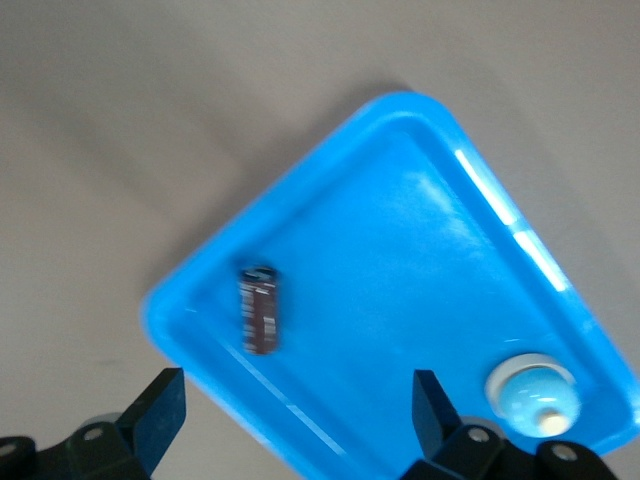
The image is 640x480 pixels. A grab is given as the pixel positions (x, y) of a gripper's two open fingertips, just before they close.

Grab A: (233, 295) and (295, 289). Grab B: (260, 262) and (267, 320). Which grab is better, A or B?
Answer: A

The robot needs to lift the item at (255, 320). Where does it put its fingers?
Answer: [[234, 303], [294, 304]]

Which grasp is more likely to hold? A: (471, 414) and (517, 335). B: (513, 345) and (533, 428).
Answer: B

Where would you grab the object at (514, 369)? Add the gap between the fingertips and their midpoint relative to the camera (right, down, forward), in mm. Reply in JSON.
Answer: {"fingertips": [[505, 426], [572, 356]], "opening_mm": 82, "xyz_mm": [175, 122, 314]}

